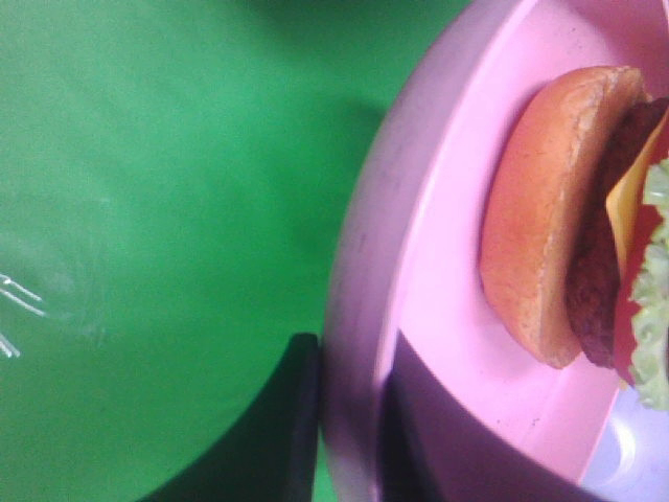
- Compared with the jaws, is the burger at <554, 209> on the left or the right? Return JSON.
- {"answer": "right"}
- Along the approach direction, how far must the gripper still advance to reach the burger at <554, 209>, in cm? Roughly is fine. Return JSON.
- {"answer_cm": 3}
